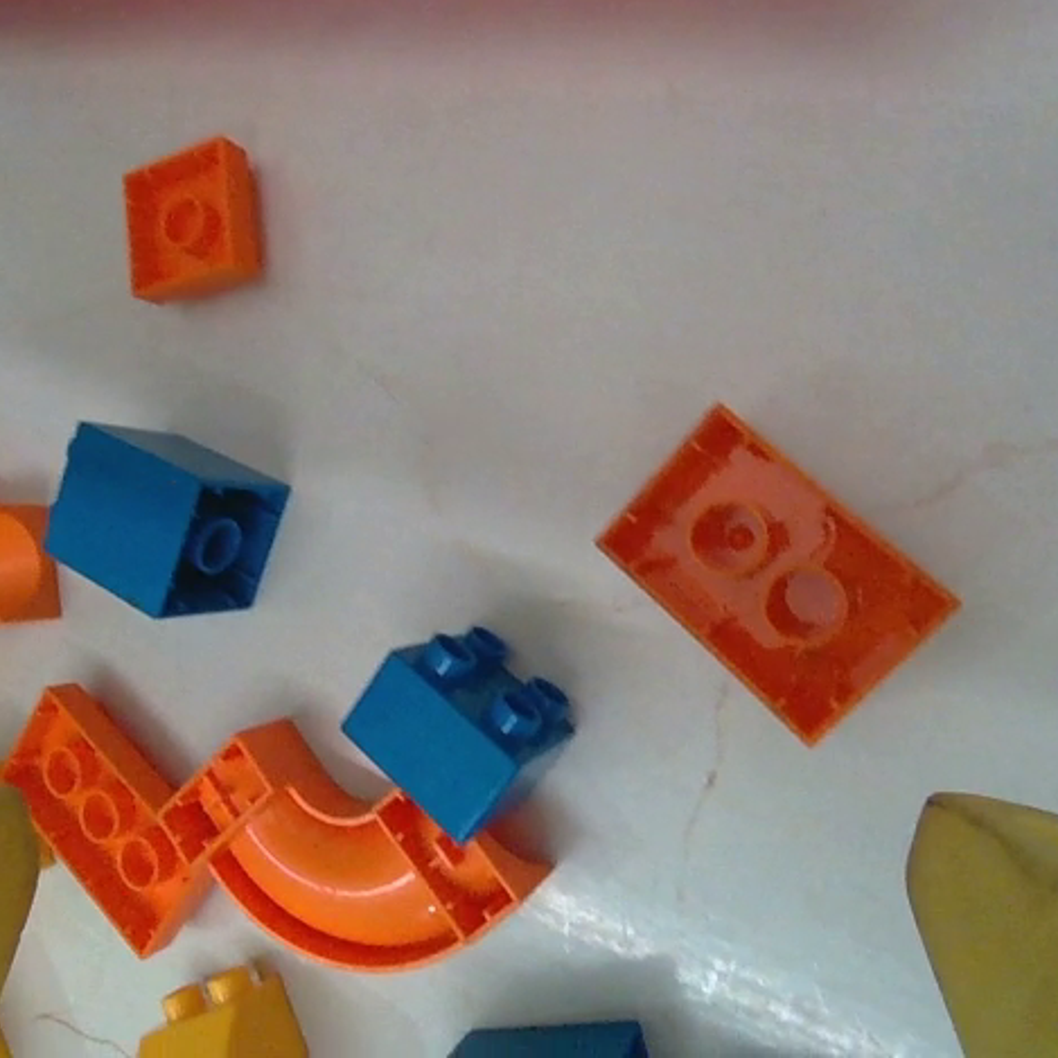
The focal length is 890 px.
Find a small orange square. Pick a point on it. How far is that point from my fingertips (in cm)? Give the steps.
Where the fingertips would meet: pixel (473, 833), depth ≈ 9.4 cm
Small orange square: pixel (190, 215), depth ≈ 21.5 cm
Forward = object depth - fingertip depth = 21.5 - 9.4 = 12.1 cm
Right of the fingertips ≈ -6.7 cm
Down from the fingertips ≈ -10.7 cm
Total distance = sqrt(forward^2 + right^2 + down^2) = sqrt(12.1^2 + (-6.7)^2 + (-10.7)^2) = 17.5 cm
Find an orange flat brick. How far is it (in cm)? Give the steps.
Location: (779, 567)
Edge pixels: (664, 465), (884, 675)
Apparent span = sqrt((884 - 664)^2 + (675 - 465)^2) = 304 px
Actual span ≈ 4.7 cm
Depth = focal length * actual span / apparent span = 890 * 4.7 / 304 = 13.8 cm
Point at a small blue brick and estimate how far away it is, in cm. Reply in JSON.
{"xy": [461, 732], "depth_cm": 15.4}
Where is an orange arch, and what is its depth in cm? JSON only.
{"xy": [355, 867], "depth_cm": 18.5}
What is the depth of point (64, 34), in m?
0.25
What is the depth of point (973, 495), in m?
0.15
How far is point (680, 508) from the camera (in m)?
0.15
